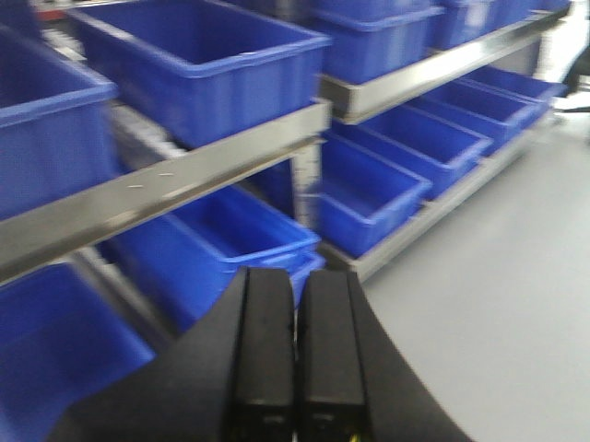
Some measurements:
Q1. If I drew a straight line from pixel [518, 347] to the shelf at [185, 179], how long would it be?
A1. 1.16 metres.

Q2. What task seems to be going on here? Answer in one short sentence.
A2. The gripper seems to be moving near racks of blue bins, perhaps to pick or stock items, though it isn't clear which.

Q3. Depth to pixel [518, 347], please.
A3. 1.38 metres.

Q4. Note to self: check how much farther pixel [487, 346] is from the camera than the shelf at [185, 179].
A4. 0.60 metres.

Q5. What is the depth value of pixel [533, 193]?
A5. 2.17 metres.

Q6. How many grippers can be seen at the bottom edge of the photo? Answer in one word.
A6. One

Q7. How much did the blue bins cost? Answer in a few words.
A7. Can't tell from the photo.

